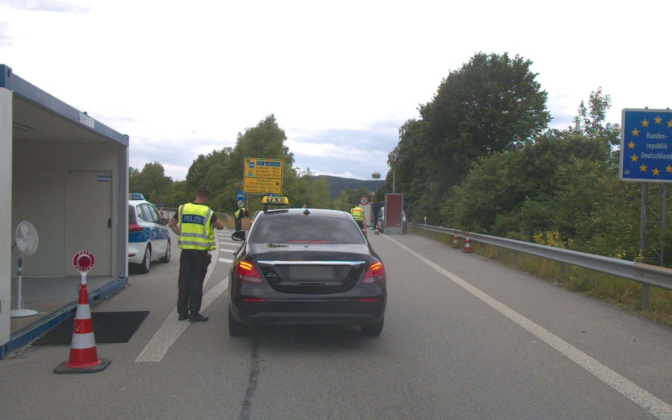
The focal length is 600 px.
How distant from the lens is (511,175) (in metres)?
24.2

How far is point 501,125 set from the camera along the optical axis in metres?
40.0

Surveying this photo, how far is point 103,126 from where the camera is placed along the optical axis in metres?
9.92

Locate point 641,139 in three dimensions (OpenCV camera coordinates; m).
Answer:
(6.61, -1.45, 13.06)

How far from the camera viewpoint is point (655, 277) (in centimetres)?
945

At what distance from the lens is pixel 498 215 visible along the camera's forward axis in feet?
76.5

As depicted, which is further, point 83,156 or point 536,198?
point 536,198

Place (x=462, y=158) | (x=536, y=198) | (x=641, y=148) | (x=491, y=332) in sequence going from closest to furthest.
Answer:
(x=491, y=332) → (x=641, y=148) → (x=536, y=198) → (x=462, y=158)

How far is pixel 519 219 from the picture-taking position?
74.4ft

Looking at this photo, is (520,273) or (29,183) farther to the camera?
(520,273)

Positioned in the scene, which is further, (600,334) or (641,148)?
(641,148)

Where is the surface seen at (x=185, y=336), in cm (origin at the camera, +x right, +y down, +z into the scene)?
(-186, 149, 744)

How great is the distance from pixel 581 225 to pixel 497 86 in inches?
925

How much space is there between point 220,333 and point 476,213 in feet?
63.9

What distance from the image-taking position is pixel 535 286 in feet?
41.2

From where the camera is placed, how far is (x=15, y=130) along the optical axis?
6.18 m

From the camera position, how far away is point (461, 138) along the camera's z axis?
40363 millimetres

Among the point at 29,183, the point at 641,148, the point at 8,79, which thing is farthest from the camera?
the point at 641,148

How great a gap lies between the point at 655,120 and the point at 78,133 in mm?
12007

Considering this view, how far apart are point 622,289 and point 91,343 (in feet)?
30.1

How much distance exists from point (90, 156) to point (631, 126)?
1130 cm

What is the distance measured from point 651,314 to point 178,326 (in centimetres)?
701

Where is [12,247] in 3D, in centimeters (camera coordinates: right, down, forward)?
(-329, 37, 612)
